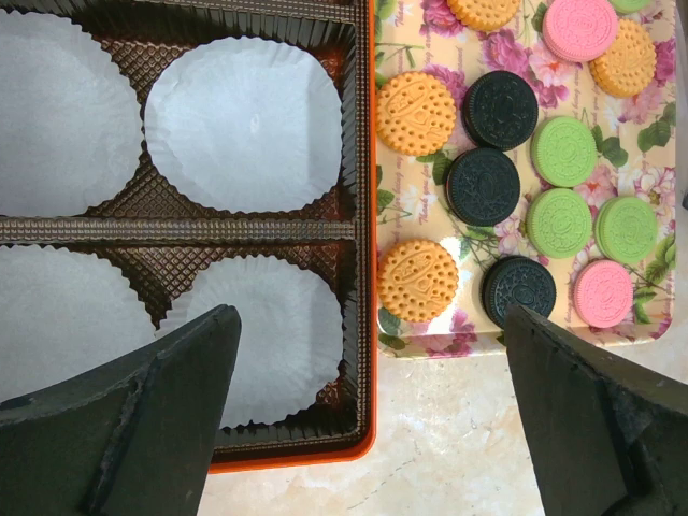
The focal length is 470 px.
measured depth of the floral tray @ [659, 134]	29.9 centimetres
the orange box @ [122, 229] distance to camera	20.9 centimetres
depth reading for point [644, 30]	29.0 centimetres
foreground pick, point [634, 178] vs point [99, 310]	Point [99, 310]
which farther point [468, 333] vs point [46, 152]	Point [468, 333]
